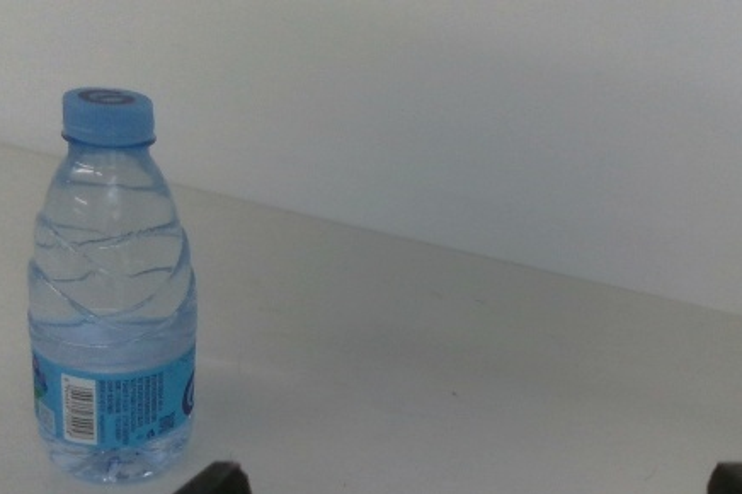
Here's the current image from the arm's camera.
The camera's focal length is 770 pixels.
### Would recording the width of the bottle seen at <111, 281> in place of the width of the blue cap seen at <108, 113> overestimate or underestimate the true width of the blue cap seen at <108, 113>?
overestimate

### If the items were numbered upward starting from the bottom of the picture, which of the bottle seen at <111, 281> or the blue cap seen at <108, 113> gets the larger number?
the blue cap

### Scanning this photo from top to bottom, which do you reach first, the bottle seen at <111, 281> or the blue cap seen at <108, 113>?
the blue cap

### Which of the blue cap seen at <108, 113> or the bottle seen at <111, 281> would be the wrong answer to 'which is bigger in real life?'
the blue cap

